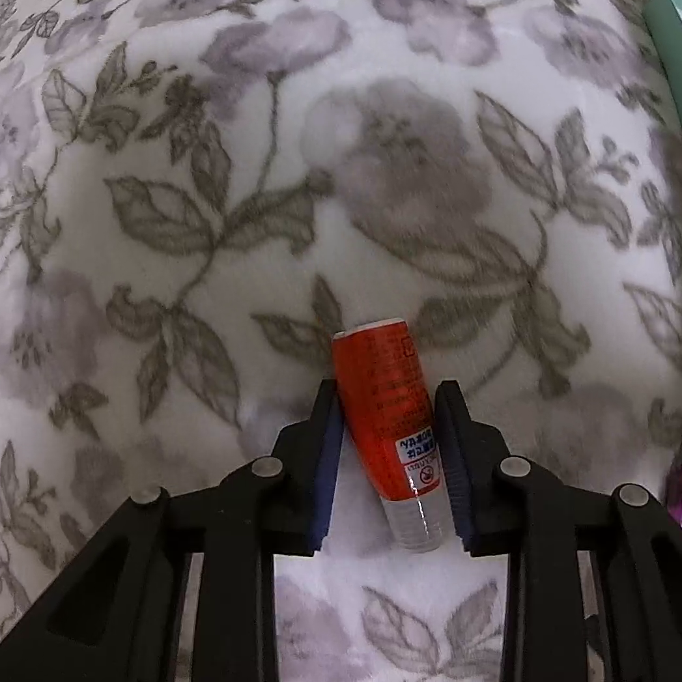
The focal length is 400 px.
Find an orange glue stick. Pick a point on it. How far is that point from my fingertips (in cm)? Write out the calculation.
Where the fingertips would meet: pixel (384, 395), depth ~ 13.1 cm
Orange glue stick: pixel (385, 400), depth ~ 11.2 cm
Forward = object depth - fingertip depth = 11.2 - 13.1 = -1.9 cm
Right of the fingertips ~ 0.0 cm
Down from the fingertips ~ -0.3 cm
Total distance = sqrt(forward**2 + right**2 + down**2) = sqrt((-1.9)**2 + 0.0**2 + (-0.3)**2) = 1.9 cm
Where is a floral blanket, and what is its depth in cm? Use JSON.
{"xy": [243, 109], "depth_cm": 14.3}
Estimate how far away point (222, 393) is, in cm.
12.5
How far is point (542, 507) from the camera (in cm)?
6.4
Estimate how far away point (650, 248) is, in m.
0.145
